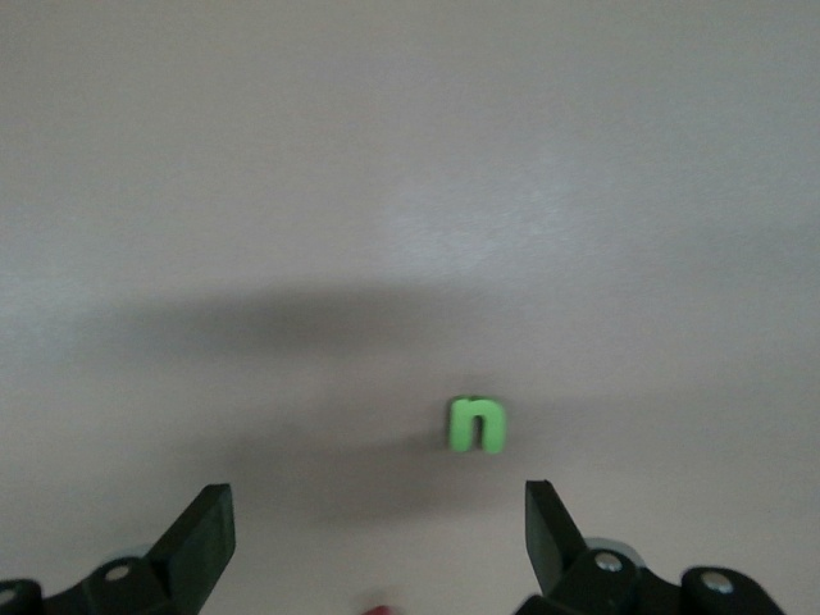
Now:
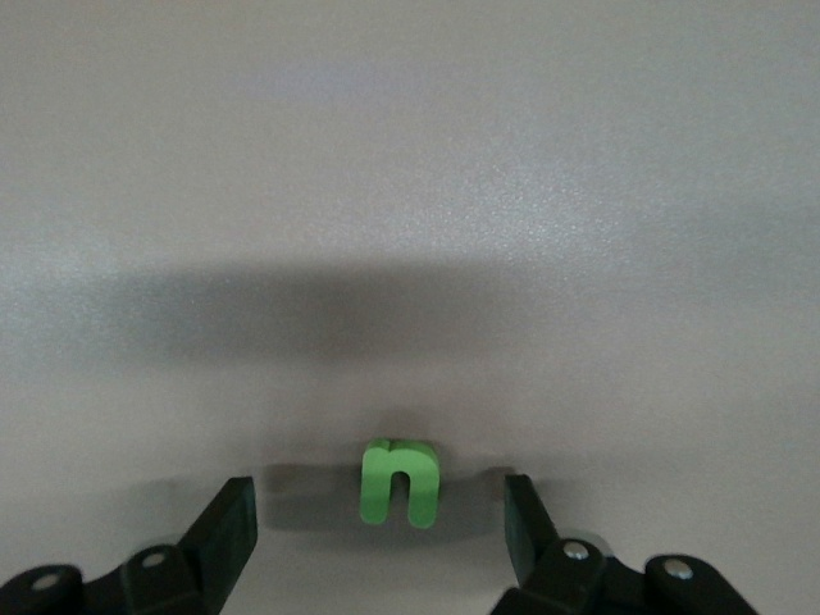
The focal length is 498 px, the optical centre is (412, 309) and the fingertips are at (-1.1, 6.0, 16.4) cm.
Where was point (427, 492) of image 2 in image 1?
[497, 429]
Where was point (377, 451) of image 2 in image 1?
[462, 401]
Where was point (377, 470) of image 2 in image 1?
[462, 414]
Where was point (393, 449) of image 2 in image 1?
[473, 400]
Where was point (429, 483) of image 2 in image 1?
[499, 423]
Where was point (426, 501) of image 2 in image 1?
[496, 434]
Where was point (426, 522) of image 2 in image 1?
[496, 448]
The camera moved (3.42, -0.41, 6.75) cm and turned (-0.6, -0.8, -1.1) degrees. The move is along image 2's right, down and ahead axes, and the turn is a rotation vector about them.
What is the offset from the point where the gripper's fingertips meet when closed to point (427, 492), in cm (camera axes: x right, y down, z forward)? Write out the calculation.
Match in image 1: (497, 429)
Lens distortion: small
With the camera's turn undone = (497, 429) rotated by (0.6, 0.8, 1.1) degrees = (502, 425)
Shift in x = 502 - 427 = 75 px
Pixels from centre = 502 - 412 = 90 px
Depth = (focal length * move right - pixels from centre * move ahead) / shift = (498 * 3.42 - 90 * 6.75) / 75 = (1703.16 - 607.5) / 75 = 1095.66 / 75 = 14.6 cm
Right of the camera = (x - centre x) * depth / focal length = (427 - 412) * 14.6 / 498 = 0.4 cm
Down from the camera = (y - centre y) * depth / focal length = (492 - 309) * 14.6 / 498 = 5.4 cm
From the fingertips = (right, down, depth) - fingertips = (0.4, 5.4, 14.6) - (-1.1, 6.0, 16.4) = (1.5, -0.6, -1.8) cm
Between the fingers? yes
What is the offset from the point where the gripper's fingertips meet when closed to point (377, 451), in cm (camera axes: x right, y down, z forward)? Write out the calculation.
Match in image 1: (462, 401)
Lens distortion: small
With the camera's turn undone = (462, 401) rotated by (0.6, 0.8, 1.1) degrees = (467, 397)
Shift in x = 467 - 377 = 90 px
Pixels from centre = 467 - 412 = 55 px
Depth = (focal length * move right - pixels from centre * move ahead) / shift = (498 * 3.42 - 55 * 6.75) / 90 = (1703.16 - 371.25) / 90 = 1331.91 / 90 = 14.8 cm
Right of the camera = (x - centre x) * depth / focal length = (377 - 412) * 14.8 / 498 = -1.0 cm
Down from the camera = (y - centre y) * depth / focal length = (451 - 309) * 14.8 / 498 = 4.2 cm
From the fingertips = (right, down, depth) - fingertips = (-1.0, 4.2, 14.8) - (-1.1, 6.0, 16.4) = (0.1, -1.8, -1.6) cm
Between the fingers? no
